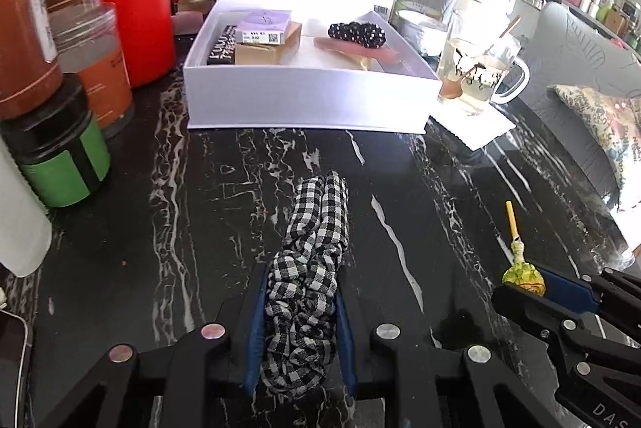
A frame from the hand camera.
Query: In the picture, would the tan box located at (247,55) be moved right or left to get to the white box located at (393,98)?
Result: right
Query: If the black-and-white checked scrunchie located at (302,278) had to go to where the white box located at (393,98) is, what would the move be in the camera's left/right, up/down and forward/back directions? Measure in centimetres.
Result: right 8.3, up 11.3, forward 14.4
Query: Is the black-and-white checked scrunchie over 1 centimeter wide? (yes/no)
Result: Yes.
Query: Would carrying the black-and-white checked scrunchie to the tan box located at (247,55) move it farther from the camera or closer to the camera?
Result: farther
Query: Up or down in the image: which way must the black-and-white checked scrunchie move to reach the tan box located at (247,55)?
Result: up
